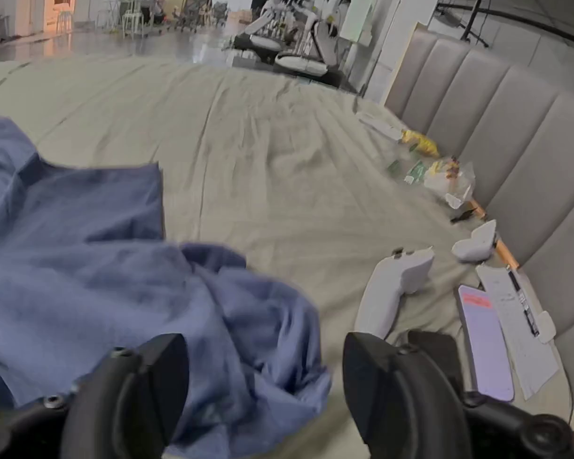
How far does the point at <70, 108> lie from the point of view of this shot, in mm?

Around 354 mm.

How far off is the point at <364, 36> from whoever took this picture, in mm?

Around 2848 mm.

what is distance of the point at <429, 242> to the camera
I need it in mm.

Around 368 mm.

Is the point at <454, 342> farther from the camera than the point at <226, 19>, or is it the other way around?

The point at <226, 19>.

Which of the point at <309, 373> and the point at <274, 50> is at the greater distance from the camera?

The point at <274, 50>.

